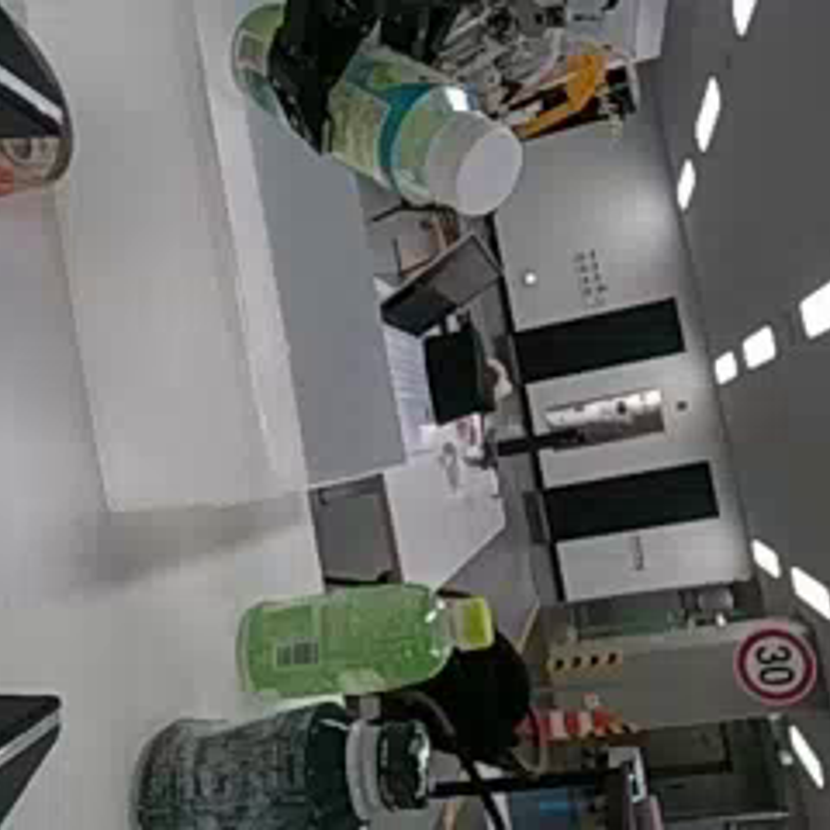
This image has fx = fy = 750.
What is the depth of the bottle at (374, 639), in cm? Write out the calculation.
Physical span ≈ 15.8 cm
Opposite edges: (239, 657), (493, 625)
Span in pixels = √((493 - 239)² + (657 - 625)²) = 256 px
Depth = focal length · physical span / span in pixels = 750 · 15.8 / 256 = 46.3 cm
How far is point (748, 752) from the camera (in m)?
9.614
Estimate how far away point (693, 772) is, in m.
9.775
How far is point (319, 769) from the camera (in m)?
0.333
